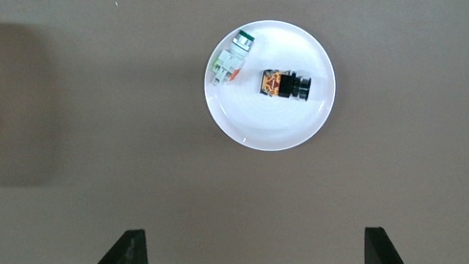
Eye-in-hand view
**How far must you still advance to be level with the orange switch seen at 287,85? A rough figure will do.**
about 0.35 m

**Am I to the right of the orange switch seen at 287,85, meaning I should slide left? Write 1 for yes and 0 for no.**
0

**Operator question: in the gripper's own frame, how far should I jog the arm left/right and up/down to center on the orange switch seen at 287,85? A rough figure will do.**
0.02 m right; 0.04 m up

